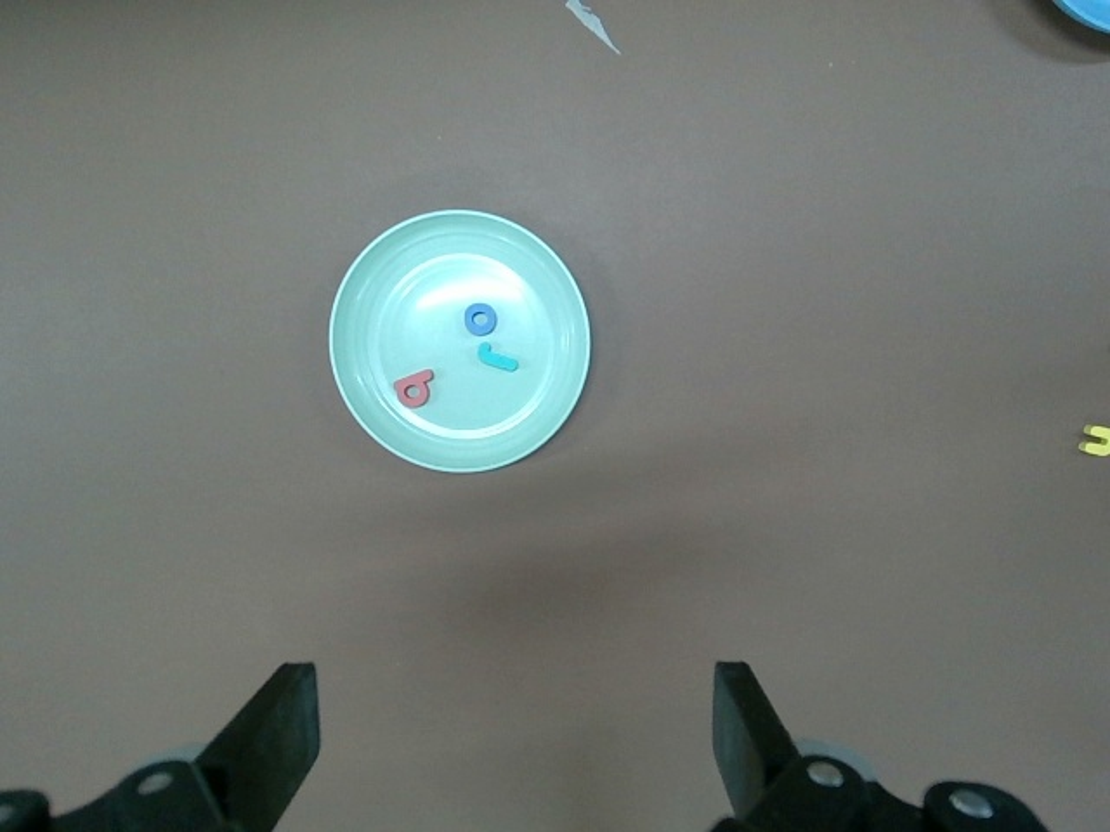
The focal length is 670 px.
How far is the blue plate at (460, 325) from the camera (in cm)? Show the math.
Physical size ≈ 19.9 cm
Opposite edges: (459, 210), (459, 472)
Apparent size = 472 - 210 = 262 px
Distance from the camera = focal length * physical size / apparent size = 670 * 19.9 / 262 = 50.9 cm
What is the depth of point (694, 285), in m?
0.531
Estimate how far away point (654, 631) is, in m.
0.568
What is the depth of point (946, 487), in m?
0.555
